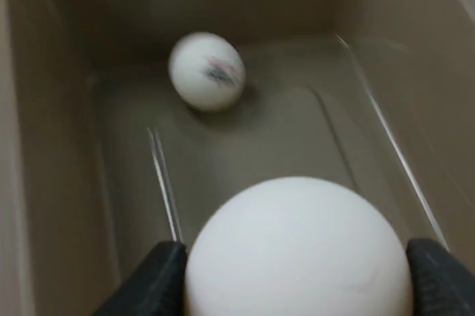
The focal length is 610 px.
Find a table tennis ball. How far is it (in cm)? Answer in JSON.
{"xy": [299, 291], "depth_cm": 9.1}
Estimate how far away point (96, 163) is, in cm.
32.0
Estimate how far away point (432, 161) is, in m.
0.321
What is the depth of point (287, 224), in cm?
9.9
